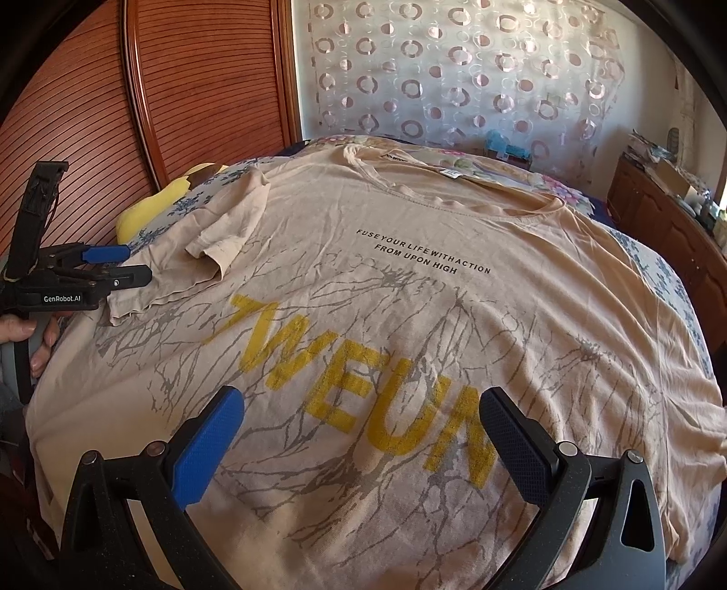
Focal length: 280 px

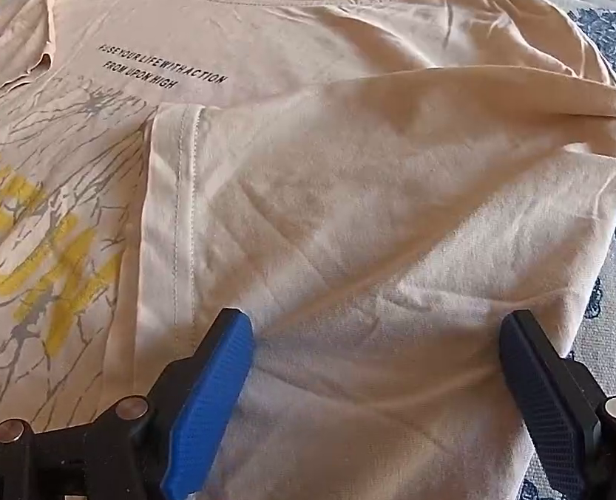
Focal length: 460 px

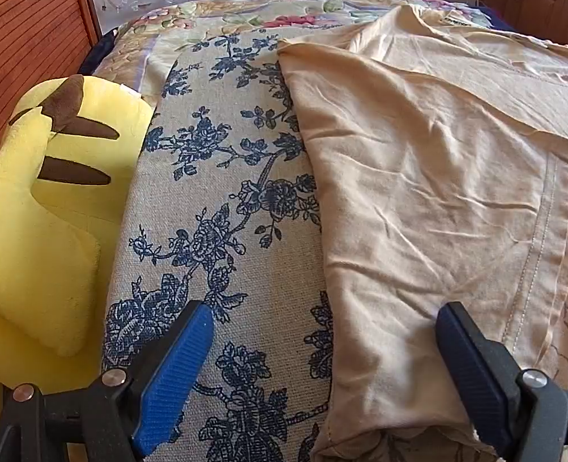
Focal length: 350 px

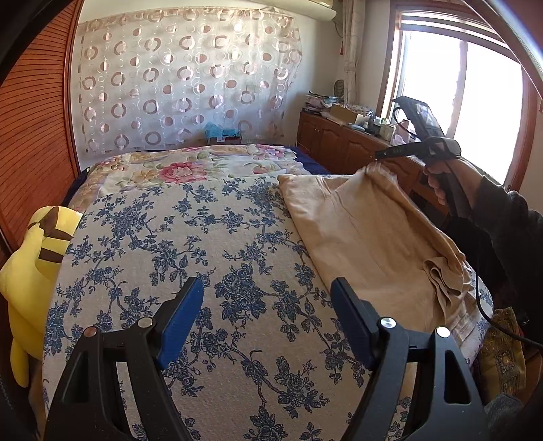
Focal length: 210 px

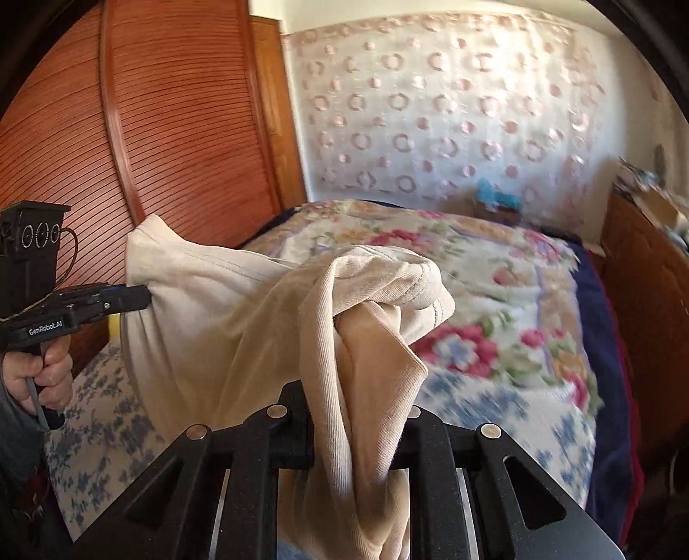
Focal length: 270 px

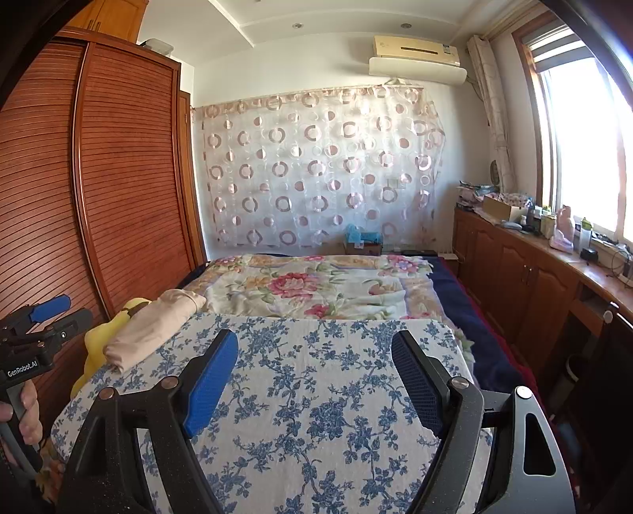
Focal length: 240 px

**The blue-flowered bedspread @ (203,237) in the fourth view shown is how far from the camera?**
I'd estimate 256 millimeters.

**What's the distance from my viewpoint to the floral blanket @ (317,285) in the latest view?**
1283 millimeters or so.

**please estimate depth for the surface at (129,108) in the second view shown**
Roughly 200 millimeters.

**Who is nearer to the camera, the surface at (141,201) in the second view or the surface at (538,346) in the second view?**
The surface at (538,346) in the second view is closer.

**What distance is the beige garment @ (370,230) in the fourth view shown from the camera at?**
It's 302 millimeters away.

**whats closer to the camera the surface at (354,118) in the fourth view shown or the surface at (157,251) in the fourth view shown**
The surface at (157,251) in the fourth view shown is in front.

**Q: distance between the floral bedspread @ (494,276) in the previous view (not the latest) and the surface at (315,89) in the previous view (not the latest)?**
approx 1819 millimeters

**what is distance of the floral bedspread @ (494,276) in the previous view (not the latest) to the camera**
That's 882 millimeters.

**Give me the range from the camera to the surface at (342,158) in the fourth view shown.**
Depth: 1699 millimeters.

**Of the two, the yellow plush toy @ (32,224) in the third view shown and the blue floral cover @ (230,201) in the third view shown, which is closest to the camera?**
The blue floral cover, I think.

